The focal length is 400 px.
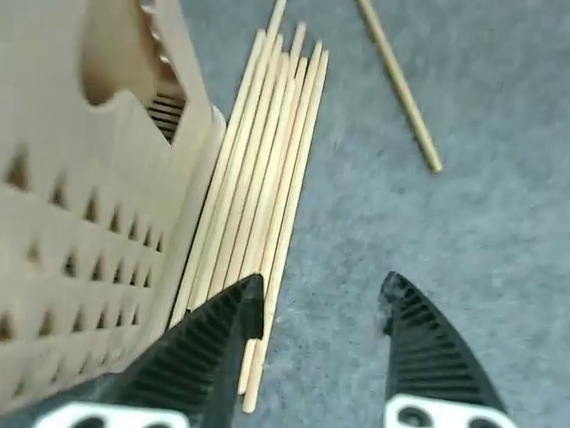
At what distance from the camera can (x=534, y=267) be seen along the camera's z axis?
20.0 centimetres

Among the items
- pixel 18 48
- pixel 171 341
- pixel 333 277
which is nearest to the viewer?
pixel 18 48

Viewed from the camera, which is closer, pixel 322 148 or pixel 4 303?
pixel 4 303

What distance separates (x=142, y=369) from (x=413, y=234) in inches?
6.00

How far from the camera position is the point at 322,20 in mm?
244

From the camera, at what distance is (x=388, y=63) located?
0.23 m

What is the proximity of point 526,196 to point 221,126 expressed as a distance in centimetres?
16.7

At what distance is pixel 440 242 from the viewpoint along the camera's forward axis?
0.670 ft

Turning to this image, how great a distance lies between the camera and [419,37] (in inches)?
9.49

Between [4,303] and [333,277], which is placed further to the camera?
[333,277]

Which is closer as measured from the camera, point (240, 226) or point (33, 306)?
point (33, 306)

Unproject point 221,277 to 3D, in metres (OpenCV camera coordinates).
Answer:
(-0.037, 0.031, 0.197)

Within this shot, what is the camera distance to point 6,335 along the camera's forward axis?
3.61 inches

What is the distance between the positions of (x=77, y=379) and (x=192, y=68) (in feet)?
0.40

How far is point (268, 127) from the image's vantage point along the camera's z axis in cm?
22.1

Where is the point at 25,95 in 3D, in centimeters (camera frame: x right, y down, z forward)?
(-5.3, -2.3, 7.9)

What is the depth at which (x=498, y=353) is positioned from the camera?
7.44 inches

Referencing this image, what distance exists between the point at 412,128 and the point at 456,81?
0.134ft

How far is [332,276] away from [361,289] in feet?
0.05

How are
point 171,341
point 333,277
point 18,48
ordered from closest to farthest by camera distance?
point 18,48 → point 171,341 → point 333,277

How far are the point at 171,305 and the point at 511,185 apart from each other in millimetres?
185

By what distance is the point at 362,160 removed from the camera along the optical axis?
21.7 cm

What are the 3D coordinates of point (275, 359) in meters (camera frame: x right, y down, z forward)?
(-0.010, 0.068, 0.189)
